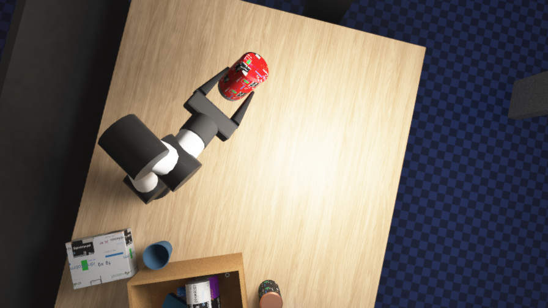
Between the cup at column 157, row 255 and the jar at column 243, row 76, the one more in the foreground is the jar.
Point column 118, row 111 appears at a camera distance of 112.7 centimetres.
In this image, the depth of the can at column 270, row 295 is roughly 102.0 centimetres.
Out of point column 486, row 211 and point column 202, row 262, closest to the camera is point column 202, row 262.
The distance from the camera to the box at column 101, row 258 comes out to 103.6 centimetres.
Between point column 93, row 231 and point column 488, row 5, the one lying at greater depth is point column 488, row 5.
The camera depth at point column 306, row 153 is 116.9 centimetres.
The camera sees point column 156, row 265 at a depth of 104.9 centimetres.
